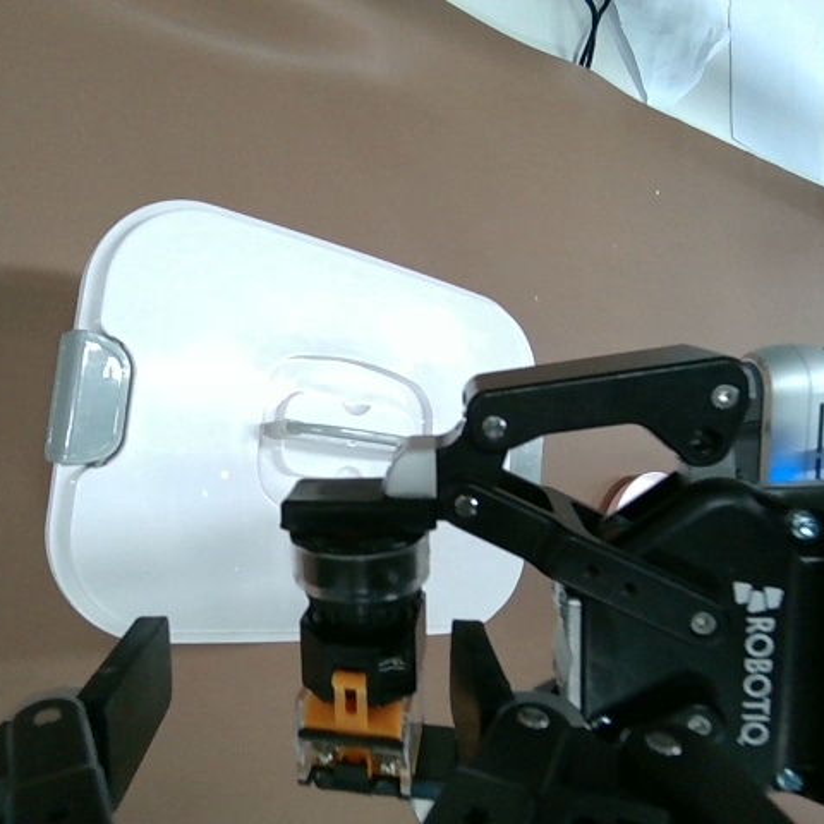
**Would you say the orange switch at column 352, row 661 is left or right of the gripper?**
Right.

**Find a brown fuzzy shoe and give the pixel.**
I can't spot any brown fuzzy shoe.

